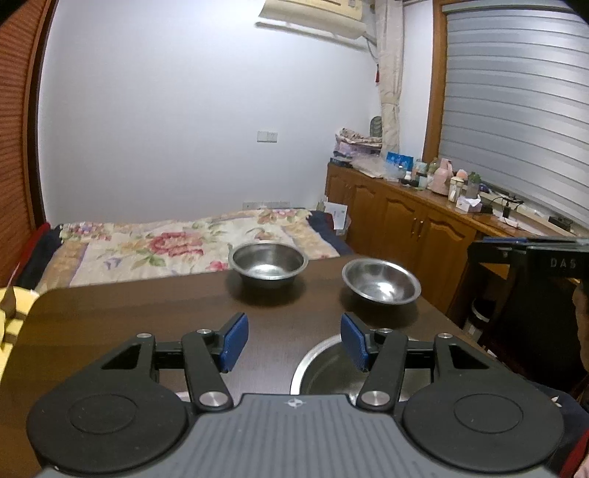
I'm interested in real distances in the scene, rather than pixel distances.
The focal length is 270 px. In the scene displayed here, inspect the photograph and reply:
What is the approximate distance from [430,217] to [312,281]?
3.921 ft

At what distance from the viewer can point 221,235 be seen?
127.6cm

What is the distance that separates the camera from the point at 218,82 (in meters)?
1.726

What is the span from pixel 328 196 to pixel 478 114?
4.890 ft

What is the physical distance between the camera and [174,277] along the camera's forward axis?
44.2cm

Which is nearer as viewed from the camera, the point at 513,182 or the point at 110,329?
the point at 110,329

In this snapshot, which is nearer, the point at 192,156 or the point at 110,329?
the point at 110,329

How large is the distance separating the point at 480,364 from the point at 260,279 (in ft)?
1.135

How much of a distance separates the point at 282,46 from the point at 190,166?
4.104ft

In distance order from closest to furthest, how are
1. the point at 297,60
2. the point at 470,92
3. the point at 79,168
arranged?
the point at 470,92 → the point at 79,168 → the point at 297,60

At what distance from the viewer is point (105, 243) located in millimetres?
1044

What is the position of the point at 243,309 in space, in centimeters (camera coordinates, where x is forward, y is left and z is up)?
(39.0, 8.1, -7.9)

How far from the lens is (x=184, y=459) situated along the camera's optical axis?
0.039 m

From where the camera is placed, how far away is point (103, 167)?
1649 mm

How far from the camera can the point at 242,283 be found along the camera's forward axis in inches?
17.75

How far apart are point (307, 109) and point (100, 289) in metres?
2.187

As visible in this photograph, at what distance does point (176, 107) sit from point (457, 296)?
2264 millimetres

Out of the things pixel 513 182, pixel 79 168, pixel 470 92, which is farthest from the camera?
pixel 79 168

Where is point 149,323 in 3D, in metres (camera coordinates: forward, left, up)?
(0.332, 0.206, -0.093)

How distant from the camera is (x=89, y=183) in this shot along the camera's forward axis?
1.642 metres

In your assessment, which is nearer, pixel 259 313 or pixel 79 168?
pixel 259 313

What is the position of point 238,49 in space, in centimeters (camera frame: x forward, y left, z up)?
(164.4, 46.6, 161.0)

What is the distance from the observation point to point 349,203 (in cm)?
215.8
